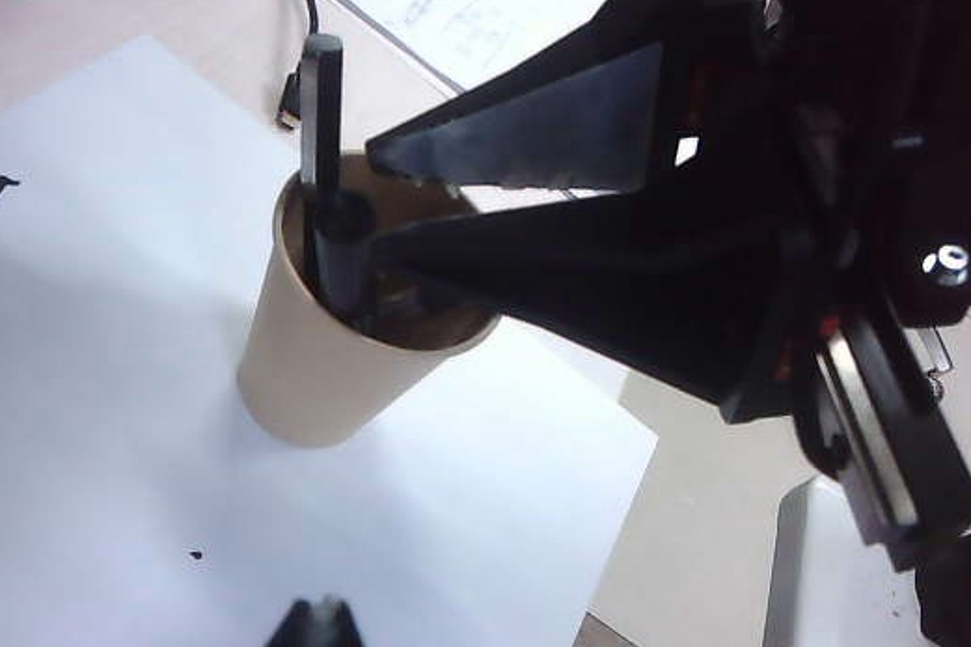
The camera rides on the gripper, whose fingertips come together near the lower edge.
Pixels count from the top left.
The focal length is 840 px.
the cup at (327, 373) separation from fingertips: 6 inches
